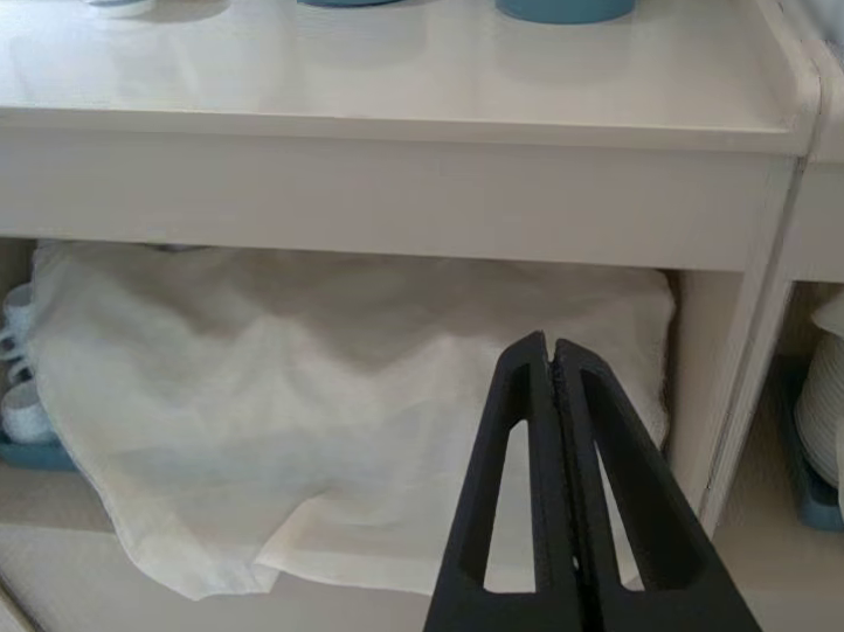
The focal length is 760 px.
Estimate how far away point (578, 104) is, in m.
0.492
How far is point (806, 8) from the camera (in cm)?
55.4
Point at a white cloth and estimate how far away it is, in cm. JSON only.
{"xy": [263, 377], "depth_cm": 79.6}
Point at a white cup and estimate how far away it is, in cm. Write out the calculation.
Location: (23, 416)
Opposite edges: (11, 388), (34, 443)
Span in pixels = √((34 − 11)² + (443 − 388)²) = 60 px
Real span ≈ 7.0 cm
Distance = focal length × real span ÷ span in pixels = 760 × 7.0 ÷ 60 = 88.7 cm
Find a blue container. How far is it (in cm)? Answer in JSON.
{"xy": [569, 1], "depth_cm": 60.0}
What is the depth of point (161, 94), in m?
0.513
